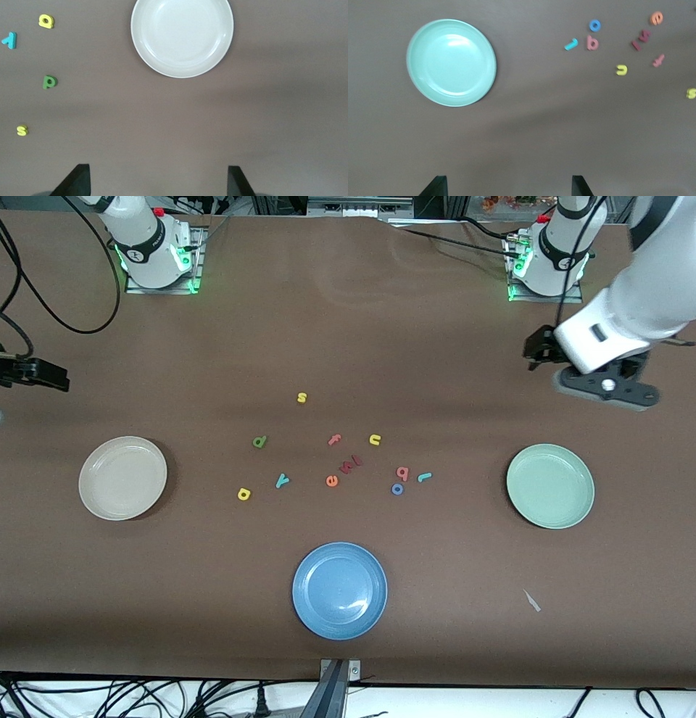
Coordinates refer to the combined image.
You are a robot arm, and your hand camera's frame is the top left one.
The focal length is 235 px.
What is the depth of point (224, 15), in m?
0.451
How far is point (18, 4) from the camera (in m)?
0.461
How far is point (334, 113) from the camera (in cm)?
53.3
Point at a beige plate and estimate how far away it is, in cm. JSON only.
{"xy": [181, 25], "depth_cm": 47.0}
